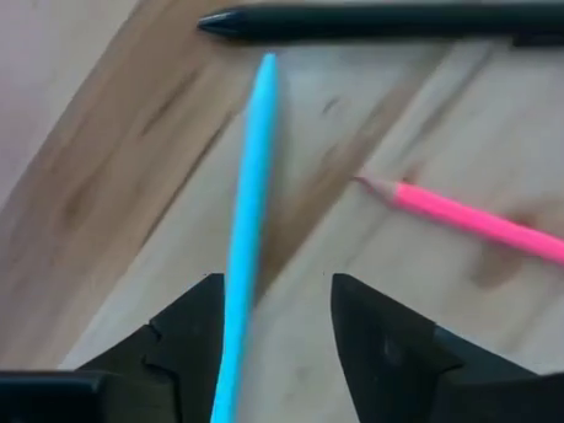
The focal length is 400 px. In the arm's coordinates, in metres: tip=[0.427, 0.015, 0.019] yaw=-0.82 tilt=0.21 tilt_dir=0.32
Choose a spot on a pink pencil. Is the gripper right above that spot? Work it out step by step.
Pink pencil: at (503, 231)
Where the gripper would land: (270, 266)
Error right in the picture ≈ 0.082 m
Error up in the picture ≈ 0.011 m
Picture right, in the arm's axes = (cos(yaw), sin(yaw)) = (cos(-0.82), sin(-0.82)) = (0.682, -0.731)
Picture up, in the arm's axes = (-sin(yaw), cos(yaw)) = (0.731, 0.682)
Move = error right × picture right + error up × picture up = 0.082 × (0.682, -0.731) + 0.011 × (0.731, 0.682) = (0.064, -0.052) m
Target = tip + move = (0.427, 0.015) + (0.064, -0.052) = (0.491, -0.037) m
Distance to move = √(0.064² + (-0.052)²) = 0.082 m
Lined up (within 0.02 m)? 0.082 ≥ 0.02, so no
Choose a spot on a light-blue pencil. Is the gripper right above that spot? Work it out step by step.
Light-blue pencil: at (248, 221)
Where the gripper would land: (270, 266)
Error right in the picture ≈ -0.008 m
Error up in the picture ≈ 0.016 m
Picture right, in the arm's axes = (cos(yaw), sin(yaw)) = (cos(-0.82), sin(-0.82)) = (0.682, -0.731)
Picture up, in the arm's axes = (-sin(yaw), cos(yaw)) = (0.731, 0.682)
Move = error right × picture right + error up × picture up = -0.008 × (0.682, -0.731) + 0.016 × (0.731, 0.682) = (0.006, 0.017) m
Target = tip + move = (0.427, 0.015) + (0.006, 0.017) = (0.433, 0.032) m
Distance to move = √(0.006² + 0.017²) = 0.018 m
Lined up (within 0.02 m)? 0.018 < 0.02, so yes
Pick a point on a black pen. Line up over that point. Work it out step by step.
Black pen: at (418, 22)
Where the gripper would land: (270, 266)
Error right in the picture ≈ 0.047 m
Error up in the picture ≈ 0.079 m
Picture right, in the arm's axes = (cos(yaw), sin(yaw)) = (cos(-0.82), sin(-0.82)) = (0.682, -0.731)
Picture up, in the arm's axes = (-sin(yaw), cos(yaw)) = (0.731, 0.682)
Move = error right × picture right + error up × picture up = 0.047 × (0.682, -0.731) + 0.079 × (0.731, 0.682) = (0.090, 0.020) m
Target = tip + move = (0.427, 0.015) + (0.090, 0.020) = (0.517, 0.035) m
Distance to move = √(0.090² + 0.020²) = 0.092 m
Lined up to begin with (within 0.02 m)? 0.092 ≥ 0.02, so no
